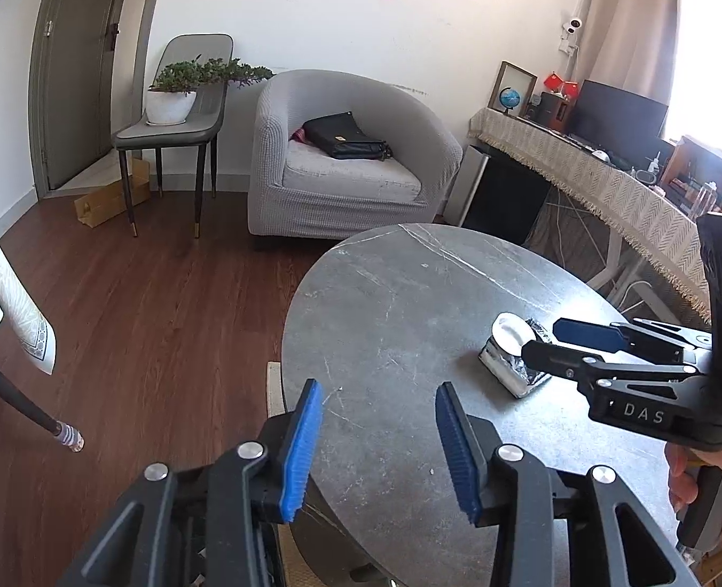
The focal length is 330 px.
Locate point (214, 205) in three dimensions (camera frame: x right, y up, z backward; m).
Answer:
(-0.705, 0.422, -1.427)

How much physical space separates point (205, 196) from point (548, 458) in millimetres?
1705

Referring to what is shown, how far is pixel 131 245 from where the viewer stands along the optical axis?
107.7cm

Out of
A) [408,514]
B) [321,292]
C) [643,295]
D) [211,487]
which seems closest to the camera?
[211,487]

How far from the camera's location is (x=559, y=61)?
1.28 metres

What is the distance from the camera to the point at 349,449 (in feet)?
0.58

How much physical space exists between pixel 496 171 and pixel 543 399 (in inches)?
58.43

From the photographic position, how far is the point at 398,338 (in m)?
0.26

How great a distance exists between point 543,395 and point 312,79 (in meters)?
1.42

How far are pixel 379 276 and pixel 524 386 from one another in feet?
0.56

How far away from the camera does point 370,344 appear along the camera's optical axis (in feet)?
0.81

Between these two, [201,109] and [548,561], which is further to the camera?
[201,109]

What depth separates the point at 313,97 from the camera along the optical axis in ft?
4.00

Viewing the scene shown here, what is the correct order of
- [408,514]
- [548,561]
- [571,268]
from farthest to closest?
[571,268] > [408,514] > [548,561]

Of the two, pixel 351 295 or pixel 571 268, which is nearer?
pixel 351 295

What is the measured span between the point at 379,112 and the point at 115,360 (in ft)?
4.43

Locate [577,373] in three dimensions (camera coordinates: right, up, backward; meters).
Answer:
(0.116, -0.042, -0.145)

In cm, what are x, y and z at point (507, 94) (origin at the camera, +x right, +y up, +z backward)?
(74.4, 105.4, -136.3)

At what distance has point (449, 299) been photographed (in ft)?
1.03

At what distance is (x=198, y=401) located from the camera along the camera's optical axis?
692 mm

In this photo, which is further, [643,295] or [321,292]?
[643,295]

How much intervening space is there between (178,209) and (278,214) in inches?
26.36

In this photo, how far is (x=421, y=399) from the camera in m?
0.22
